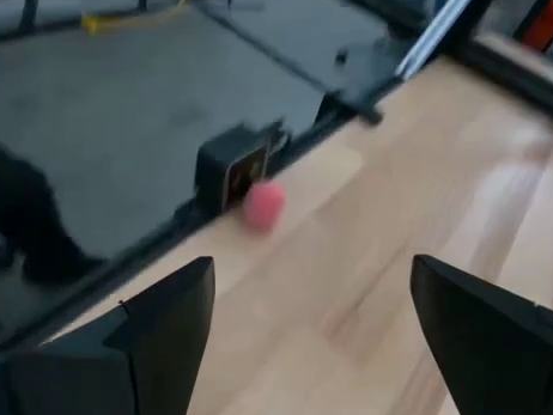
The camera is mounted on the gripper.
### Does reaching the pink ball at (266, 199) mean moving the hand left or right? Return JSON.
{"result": "left"}

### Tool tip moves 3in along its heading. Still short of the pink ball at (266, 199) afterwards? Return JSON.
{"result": true}

